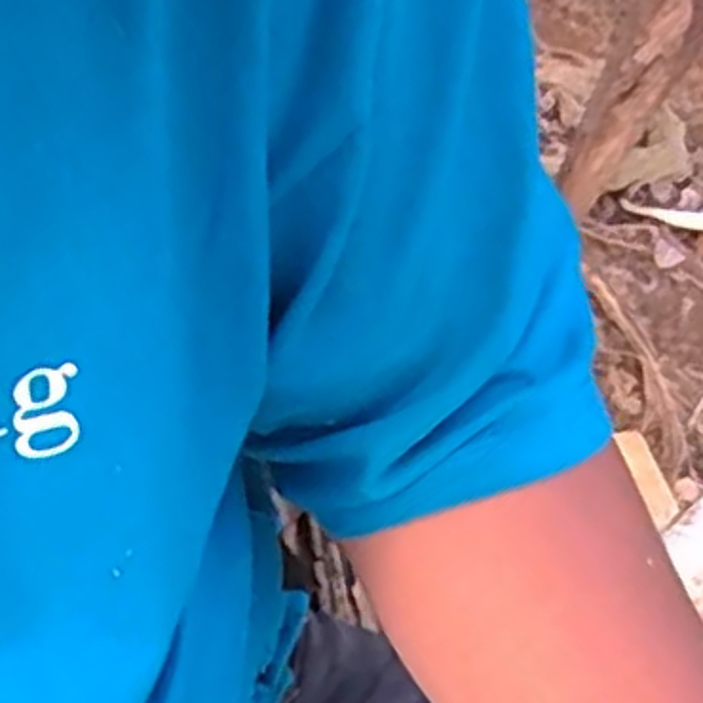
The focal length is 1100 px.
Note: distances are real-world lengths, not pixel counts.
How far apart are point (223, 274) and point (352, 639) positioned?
27.7 cm

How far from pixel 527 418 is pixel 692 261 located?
719 millimetres

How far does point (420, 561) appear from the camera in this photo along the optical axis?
305mm

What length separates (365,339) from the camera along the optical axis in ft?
0.942

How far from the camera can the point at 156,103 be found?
0.203 metres

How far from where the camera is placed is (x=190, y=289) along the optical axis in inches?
9.05

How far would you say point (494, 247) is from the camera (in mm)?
290

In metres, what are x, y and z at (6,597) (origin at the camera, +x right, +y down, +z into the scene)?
(-0.072, 0.052, 0.228)

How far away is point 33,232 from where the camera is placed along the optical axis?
7.84 inches

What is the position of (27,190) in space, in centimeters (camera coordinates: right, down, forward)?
(-5.6, -2.8, 19.5)

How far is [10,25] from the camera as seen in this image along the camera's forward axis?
182 millimetres

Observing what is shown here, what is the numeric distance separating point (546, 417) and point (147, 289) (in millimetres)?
137

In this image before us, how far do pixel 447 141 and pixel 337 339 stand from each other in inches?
2.22

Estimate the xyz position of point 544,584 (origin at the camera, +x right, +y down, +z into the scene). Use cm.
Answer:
(5.1, 6.1, 28.5)

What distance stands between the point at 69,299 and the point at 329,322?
3.17 inches

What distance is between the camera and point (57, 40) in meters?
0.187

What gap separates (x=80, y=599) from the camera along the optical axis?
236mm
